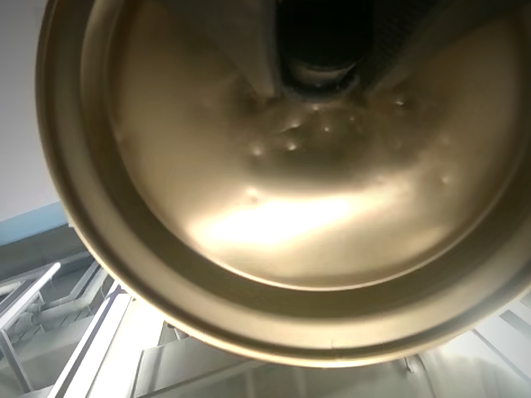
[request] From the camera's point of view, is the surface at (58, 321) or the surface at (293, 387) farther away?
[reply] the surface at (58, 321)
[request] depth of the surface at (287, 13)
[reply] around 0.4 feet
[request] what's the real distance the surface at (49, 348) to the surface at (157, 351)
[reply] around 3.9 feet
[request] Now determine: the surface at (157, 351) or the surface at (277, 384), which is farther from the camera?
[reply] the surface at (157, 351)
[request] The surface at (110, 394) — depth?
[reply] around 8.7 feet
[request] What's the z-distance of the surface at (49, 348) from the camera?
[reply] around 11.6 feet
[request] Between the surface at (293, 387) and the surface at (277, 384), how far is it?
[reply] around 0.3 feet
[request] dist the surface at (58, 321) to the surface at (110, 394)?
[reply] around 5.6 feet
